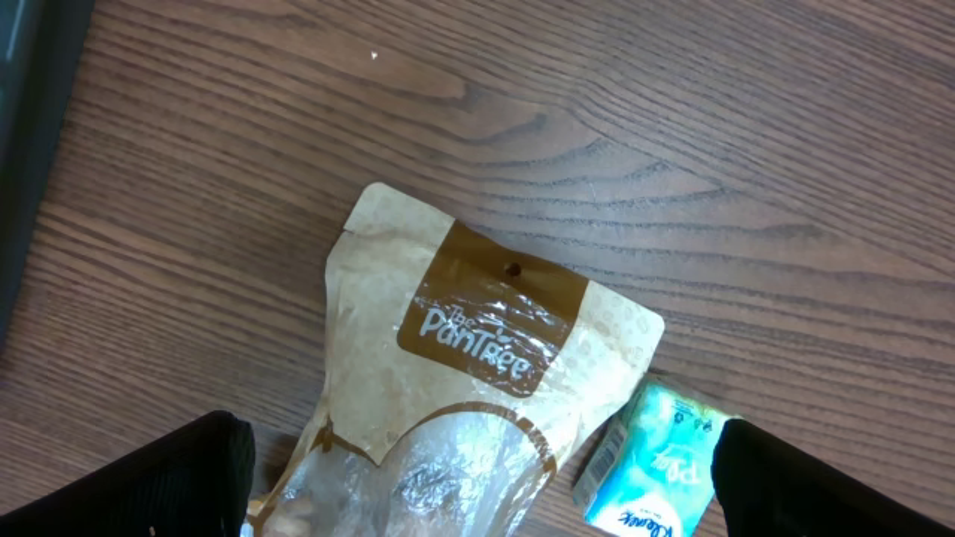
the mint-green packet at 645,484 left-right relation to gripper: right
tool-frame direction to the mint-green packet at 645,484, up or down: down
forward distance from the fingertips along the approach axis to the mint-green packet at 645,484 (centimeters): 8.6
